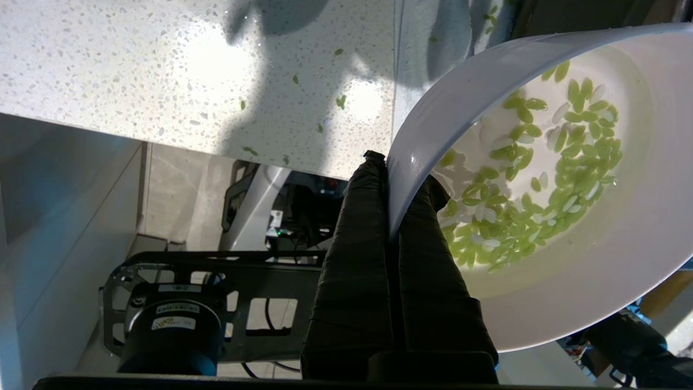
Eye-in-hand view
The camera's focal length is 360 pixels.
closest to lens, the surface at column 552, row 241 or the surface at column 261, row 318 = the surface at column 552, row 241
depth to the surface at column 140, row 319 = 36 cm
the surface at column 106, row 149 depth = 77 cm
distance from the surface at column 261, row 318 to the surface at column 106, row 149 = 57 cm
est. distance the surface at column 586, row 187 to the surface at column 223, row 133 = 30 cm
